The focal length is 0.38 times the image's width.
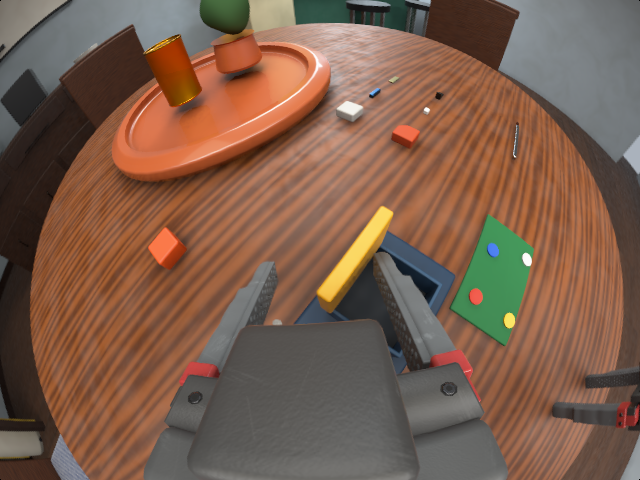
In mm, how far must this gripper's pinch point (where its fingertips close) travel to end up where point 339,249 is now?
67

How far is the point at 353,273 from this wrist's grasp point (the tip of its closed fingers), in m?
0.035

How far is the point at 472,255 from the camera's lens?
8.64 inches

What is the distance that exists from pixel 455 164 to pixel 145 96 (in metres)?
0.630

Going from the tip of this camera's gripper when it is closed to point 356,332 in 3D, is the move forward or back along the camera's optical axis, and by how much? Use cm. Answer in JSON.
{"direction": "back", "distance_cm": 12.3}

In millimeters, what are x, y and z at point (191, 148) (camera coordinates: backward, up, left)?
(-261, 117, 164)

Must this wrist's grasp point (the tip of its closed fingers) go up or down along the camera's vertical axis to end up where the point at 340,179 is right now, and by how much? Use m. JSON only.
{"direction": "up", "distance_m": 0.089}

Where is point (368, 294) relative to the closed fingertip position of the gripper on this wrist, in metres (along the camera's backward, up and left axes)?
(-0.029, -0.026, -0.038)

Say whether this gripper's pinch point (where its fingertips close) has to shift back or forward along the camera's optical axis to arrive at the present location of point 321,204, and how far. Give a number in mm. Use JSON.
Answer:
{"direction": "forward", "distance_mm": 87}

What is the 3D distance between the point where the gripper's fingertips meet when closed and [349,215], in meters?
0.096

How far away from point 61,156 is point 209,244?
7.433 feet

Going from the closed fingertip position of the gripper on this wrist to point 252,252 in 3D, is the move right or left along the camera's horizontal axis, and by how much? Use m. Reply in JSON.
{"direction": "left", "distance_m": 0.071}

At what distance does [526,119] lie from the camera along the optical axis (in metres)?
0.332

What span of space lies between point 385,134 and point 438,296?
22.3 centimetres

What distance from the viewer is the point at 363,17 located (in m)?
1.423

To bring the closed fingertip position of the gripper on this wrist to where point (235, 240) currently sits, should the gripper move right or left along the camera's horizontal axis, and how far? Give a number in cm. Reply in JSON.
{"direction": "left", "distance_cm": 9.2}

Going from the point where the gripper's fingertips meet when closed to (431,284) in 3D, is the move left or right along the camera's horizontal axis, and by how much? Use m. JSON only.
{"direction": "right", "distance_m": 0.085}

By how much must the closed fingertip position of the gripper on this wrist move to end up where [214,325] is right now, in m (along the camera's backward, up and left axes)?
(-0.037, -0.062, 0.104)

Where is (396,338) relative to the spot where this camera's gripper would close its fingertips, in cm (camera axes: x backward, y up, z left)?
(-1.1, -6.1, -5.9)

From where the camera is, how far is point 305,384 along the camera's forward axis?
0.109 ft
